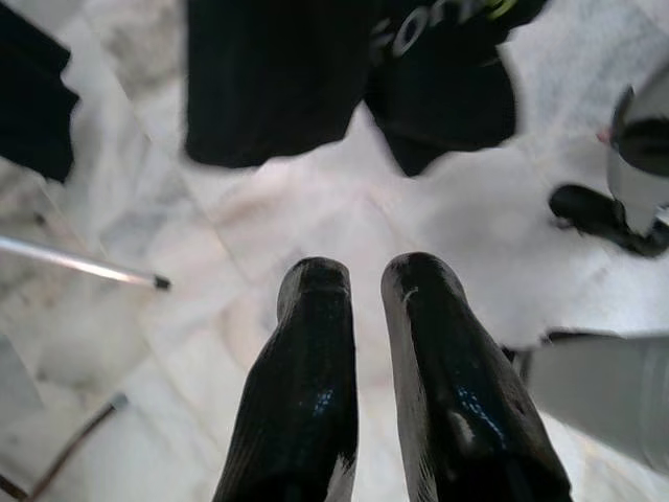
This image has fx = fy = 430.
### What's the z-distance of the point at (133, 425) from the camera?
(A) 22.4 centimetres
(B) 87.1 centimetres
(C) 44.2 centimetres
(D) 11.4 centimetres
(B) 87.1 centimetres

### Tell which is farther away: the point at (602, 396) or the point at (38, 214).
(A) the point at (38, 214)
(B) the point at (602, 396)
(A) the point at (38, 214)

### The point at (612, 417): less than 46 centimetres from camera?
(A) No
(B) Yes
(B) Yes

